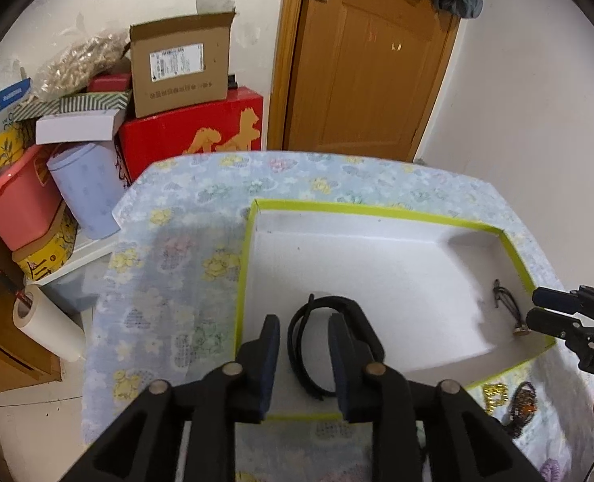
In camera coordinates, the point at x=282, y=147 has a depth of 92 cm.
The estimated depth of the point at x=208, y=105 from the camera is 53 cm.
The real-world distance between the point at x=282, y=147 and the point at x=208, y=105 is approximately 43 cm.
